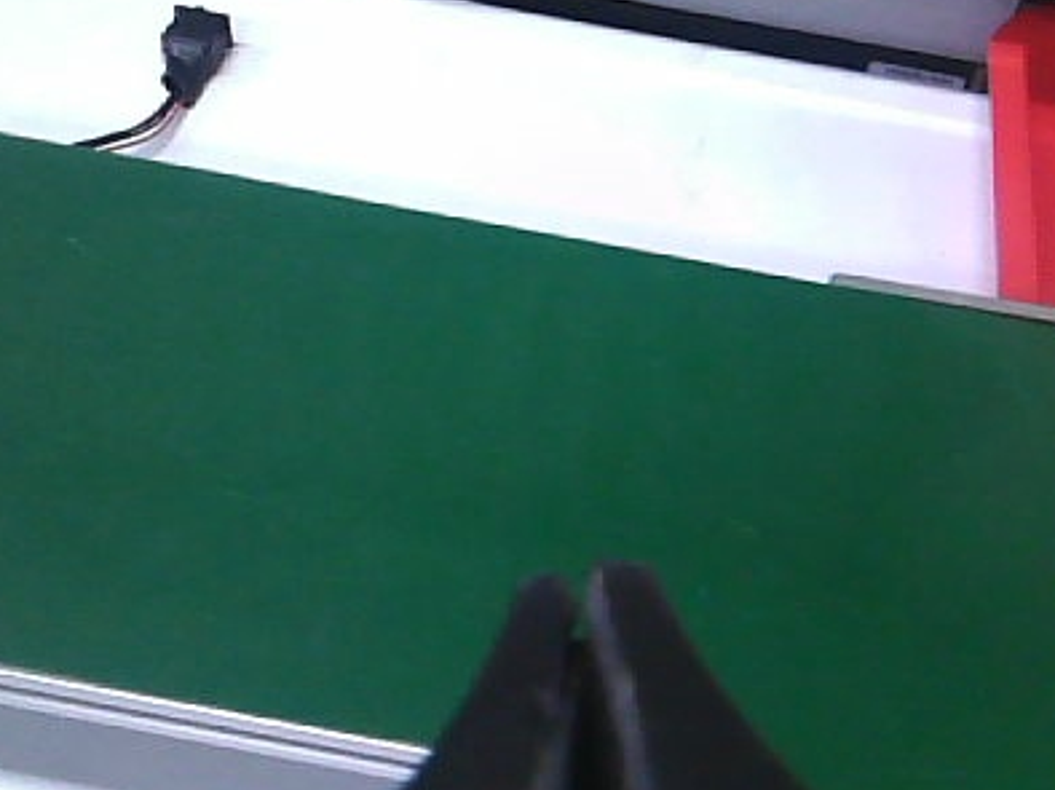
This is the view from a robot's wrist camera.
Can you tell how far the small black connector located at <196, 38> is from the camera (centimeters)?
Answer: 49.2
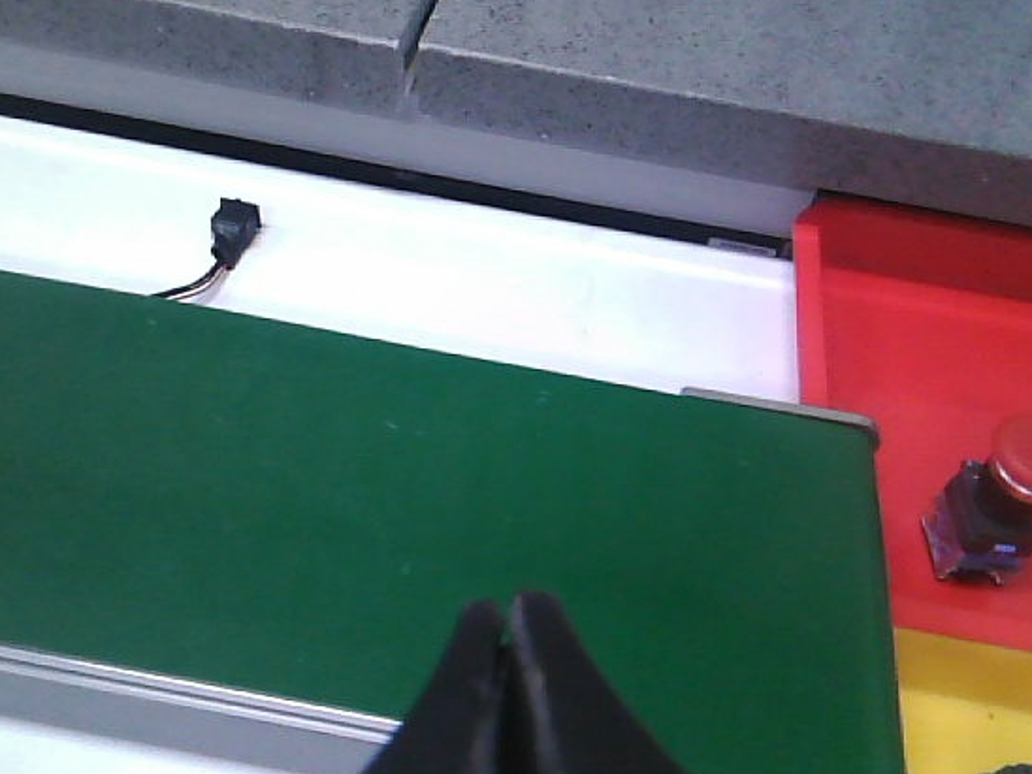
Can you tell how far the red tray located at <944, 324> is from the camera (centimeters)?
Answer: 50.3
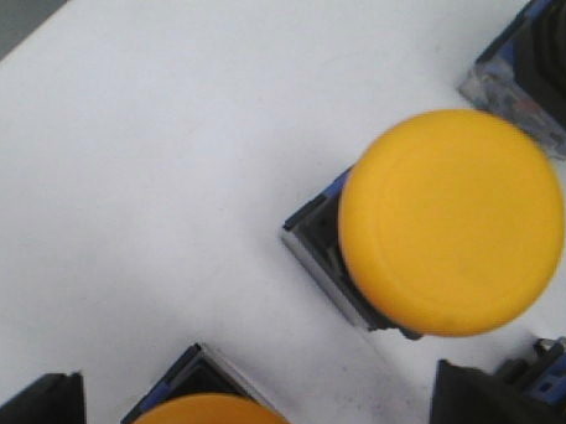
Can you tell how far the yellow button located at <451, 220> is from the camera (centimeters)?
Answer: 10.1
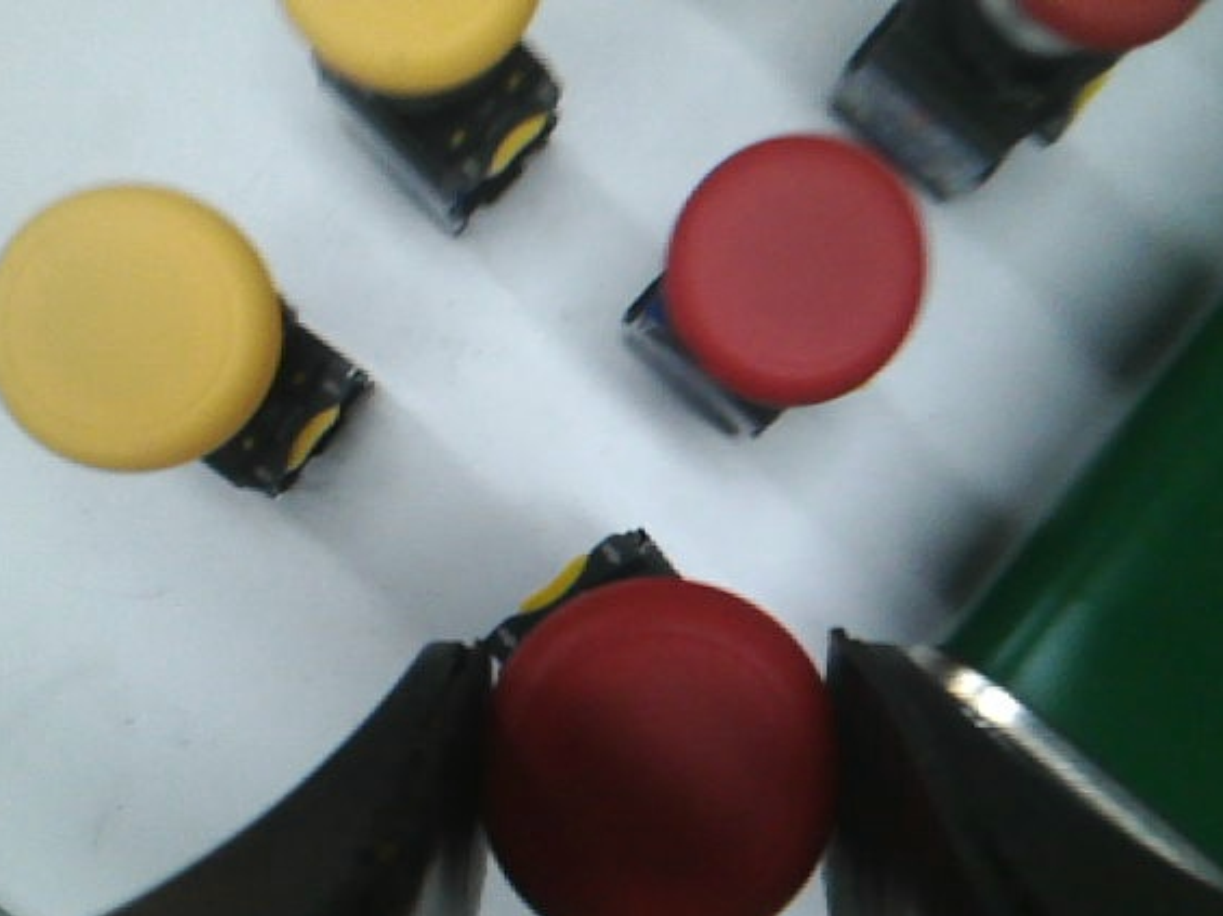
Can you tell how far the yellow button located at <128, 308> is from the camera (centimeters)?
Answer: 14.3
